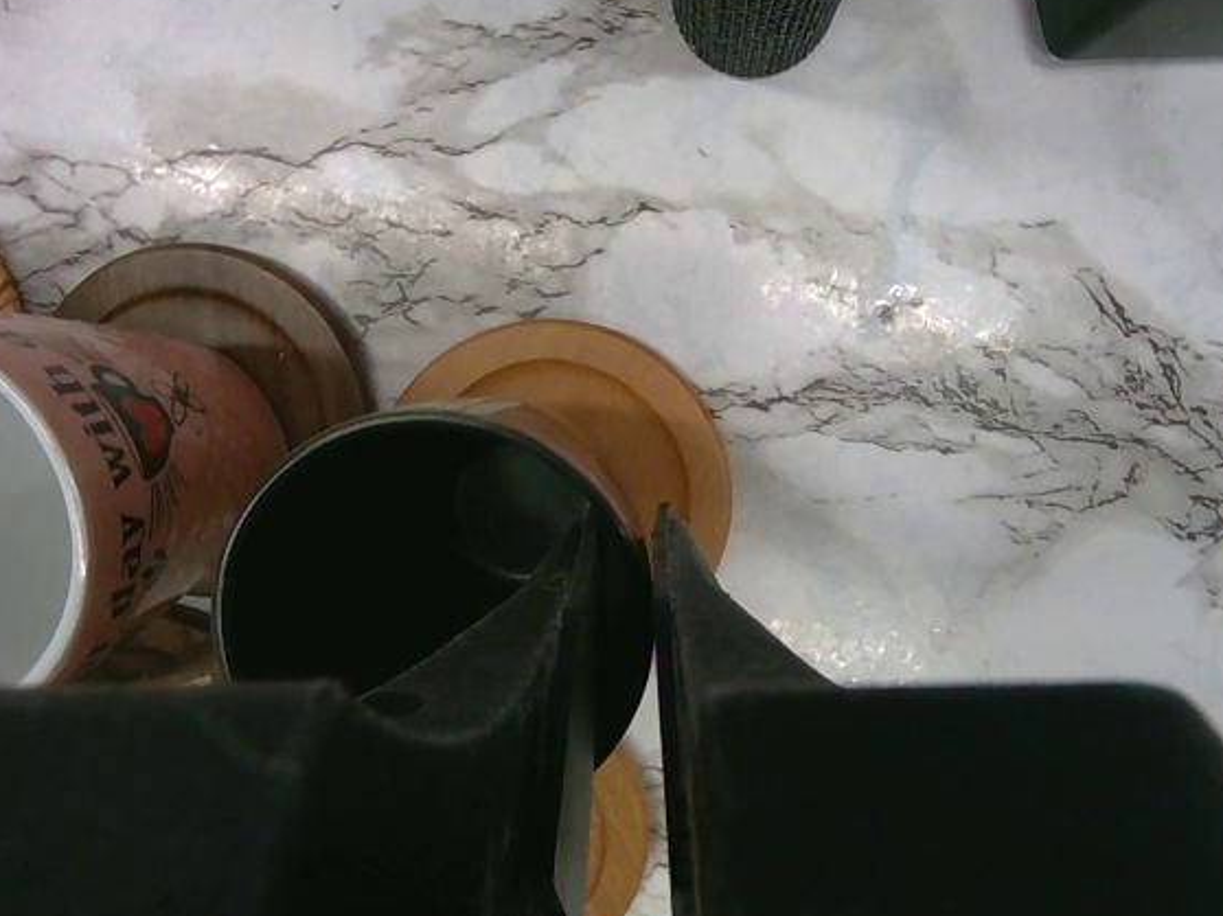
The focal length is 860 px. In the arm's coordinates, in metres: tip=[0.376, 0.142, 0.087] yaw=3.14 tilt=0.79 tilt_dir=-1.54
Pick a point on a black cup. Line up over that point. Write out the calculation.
Black cup: at (375, 555)
Spot straight below the gripper: (649, 486)
Gap right in the picture ≈ -0.053 m
Gap up in the picture ≈ -0.008 m
Picture right, in the arm's axes = (cos(yaw), sin(yaw)) = (cos(3.14), sin(3.14)) = (-1.000, 0.002)
Picture up, in the arm's axes = (-sin(yaw), cos(yaw)) = (-0.002, -1.000)
Move = gap right × picture right + gap up × picture up = -0.053 × (-1.000, 0.002) + (-0.008) × (-0.002, -1.000) = (0.053, 0.008) m
Goal = tip + move = (0.376, 0.142) + (0.053, 0.008) = (0.429, 0.150) m
Length of the move = √(0.053² + 0.008²) = 0.054 m
Lined up before moving (within 0.02 m)? 0.054 ≥ 0.02, so no
